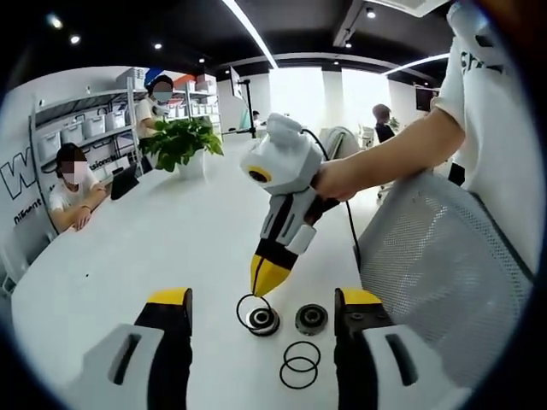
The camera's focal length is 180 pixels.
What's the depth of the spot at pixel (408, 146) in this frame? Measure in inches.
7.7 in
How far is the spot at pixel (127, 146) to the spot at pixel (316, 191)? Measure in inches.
123.2 in
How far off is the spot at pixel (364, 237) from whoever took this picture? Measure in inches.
12.1 in
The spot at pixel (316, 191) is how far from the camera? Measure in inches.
7.2 in
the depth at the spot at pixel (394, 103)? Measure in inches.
165.0 in
